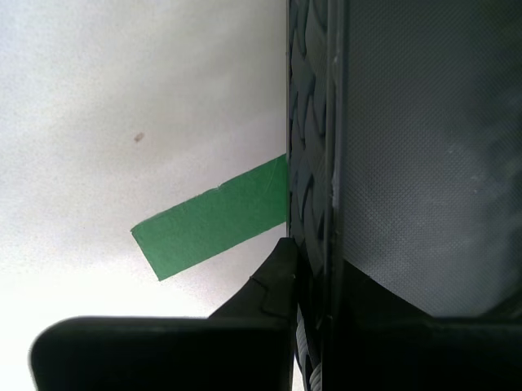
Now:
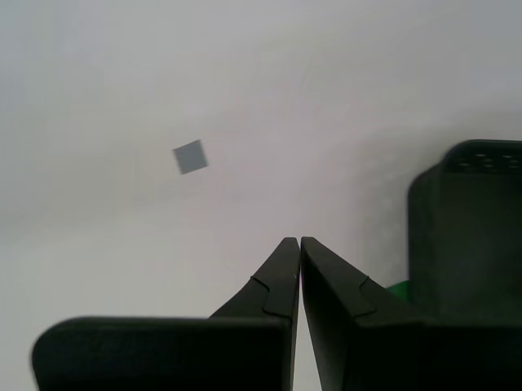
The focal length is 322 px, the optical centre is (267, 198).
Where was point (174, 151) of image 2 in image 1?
out of view
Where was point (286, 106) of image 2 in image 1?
out of view
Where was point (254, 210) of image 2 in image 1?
out of view
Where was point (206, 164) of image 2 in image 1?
out of view
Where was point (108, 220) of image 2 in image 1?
out of view
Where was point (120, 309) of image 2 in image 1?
out of view
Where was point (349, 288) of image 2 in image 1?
on the gripper
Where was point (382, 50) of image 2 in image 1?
out of view
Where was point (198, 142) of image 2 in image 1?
out of view
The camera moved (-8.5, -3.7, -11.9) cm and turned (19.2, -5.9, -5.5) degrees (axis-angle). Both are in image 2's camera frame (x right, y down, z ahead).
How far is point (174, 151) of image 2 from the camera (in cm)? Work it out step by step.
Match in image 1: out of view, so can't triangulate
Depth ~ 26.1 cm
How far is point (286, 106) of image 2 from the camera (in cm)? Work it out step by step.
Match in image 1: out of view, so can't triangulate
Depth ~ 26.4 cm
